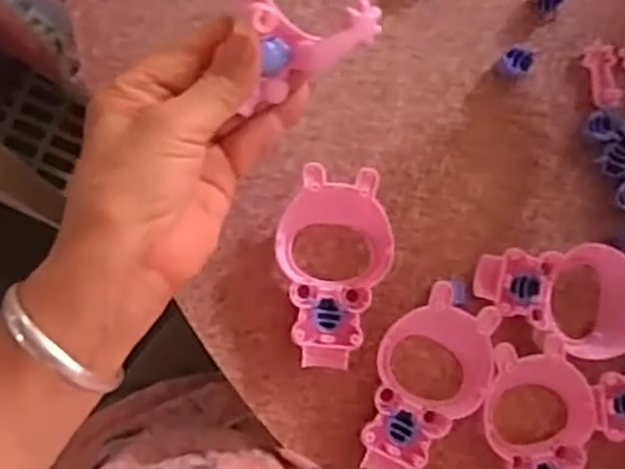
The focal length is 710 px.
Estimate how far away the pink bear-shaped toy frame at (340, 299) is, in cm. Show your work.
Endpoints: (318, 163), (318, 368)
True size: about 10.9 cm
Size in pixels = 368 - 163 = 205 px
Distance = focal length * true size / size in pixels = 710 * 10.9 / 205 = 37.8 cm
